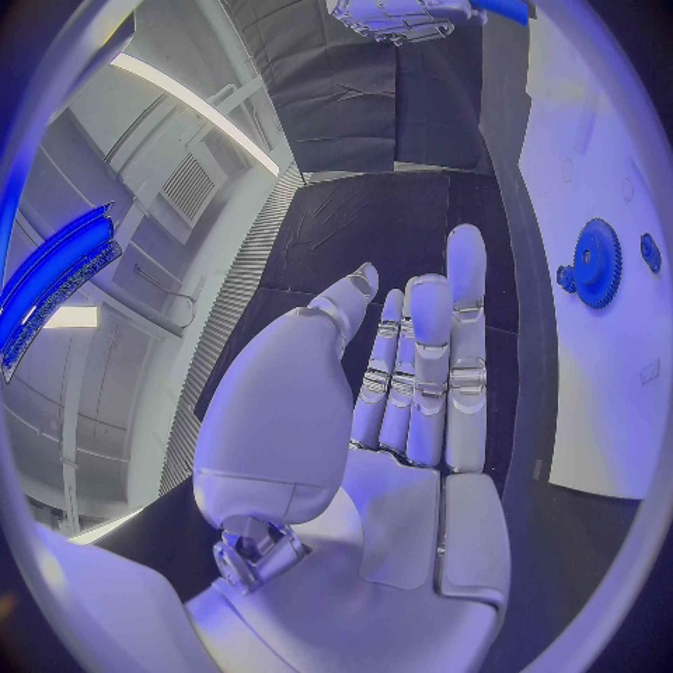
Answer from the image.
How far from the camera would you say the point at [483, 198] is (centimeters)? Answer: 75.4 cm
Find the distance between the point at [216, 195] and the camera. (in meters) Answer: 1.856 m
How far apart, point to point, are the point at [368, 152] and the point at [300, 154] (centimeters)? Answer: 53.1 cm
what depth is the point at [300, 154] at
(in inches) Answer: 46.6 in
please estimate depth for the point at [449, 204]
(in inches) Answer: 32.2 in
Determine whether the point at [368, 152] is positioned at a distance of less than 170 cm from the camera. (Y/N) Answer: Y
